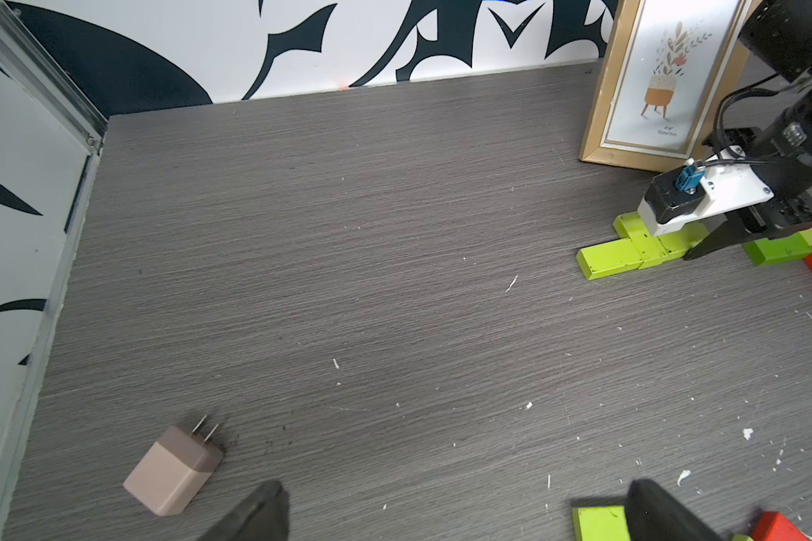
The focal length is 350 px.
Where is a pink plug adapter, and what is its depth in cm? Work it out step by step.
Location: (174, 472)
Edges: (153, 443), (204, 484)
Size in the image = sqrt((204 - 153)^2 + (484 - 443)^2) = 65 px
Real size ≈ 4.6 cm
Distance from the camera = focal length * real size / size in the image = 350 * 4.6 / 65 = 24.8 cm
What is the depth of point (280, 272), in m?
0.36
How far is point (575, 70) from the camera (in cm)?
53.4
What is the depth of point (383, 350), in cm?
32.4
